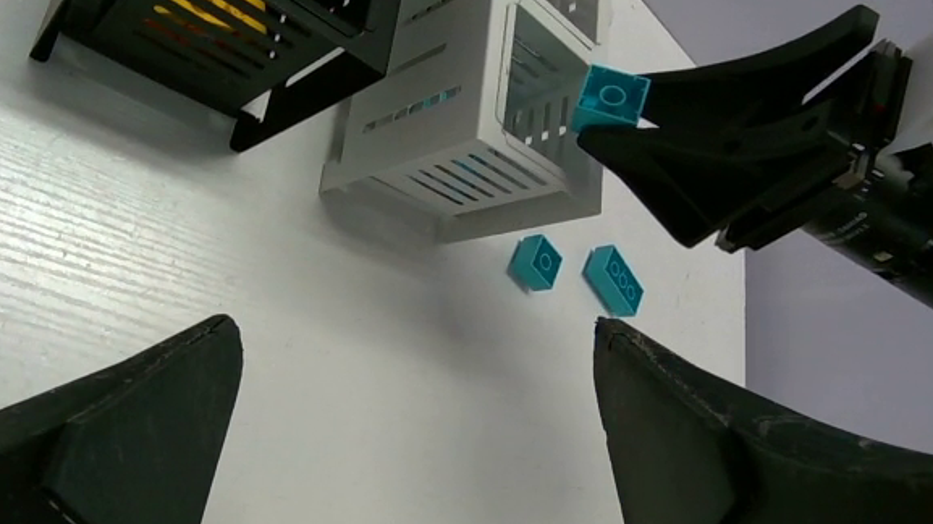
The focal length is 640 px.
1. what's the forward distance to the small teal square plastic brick near (x=608, y=277) from the fingertips along the gripper's pointing direction
0.266 m
2. Q: lateral offset of the small teal square plastic brick near (x=608, y=277) from the end effector's fingertips.
0.156 m to the right
